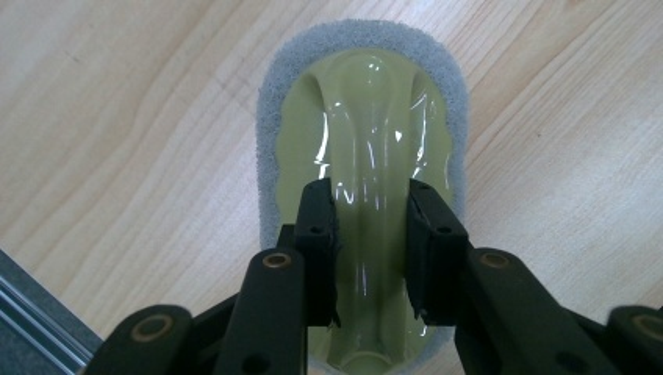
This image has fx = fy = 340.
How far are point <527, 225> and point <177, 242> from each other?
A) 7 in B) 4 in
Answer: A
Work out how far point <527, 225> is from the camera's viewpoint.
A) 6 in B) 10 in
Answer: A
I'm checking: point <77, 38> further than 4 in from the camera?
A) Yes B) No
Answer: A
